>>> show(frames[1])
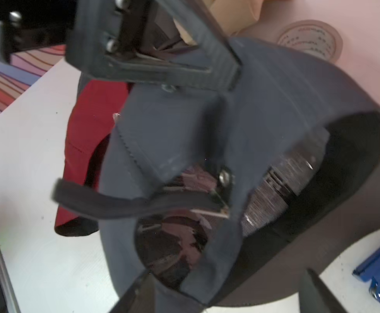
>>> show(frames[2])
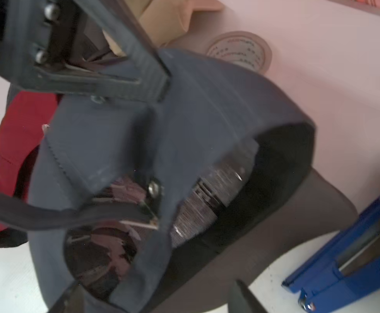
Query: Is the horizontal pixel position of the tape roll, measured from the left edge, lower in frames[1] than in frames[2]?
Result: no
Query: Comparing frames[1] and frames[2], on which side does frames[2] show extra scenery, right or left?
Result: right
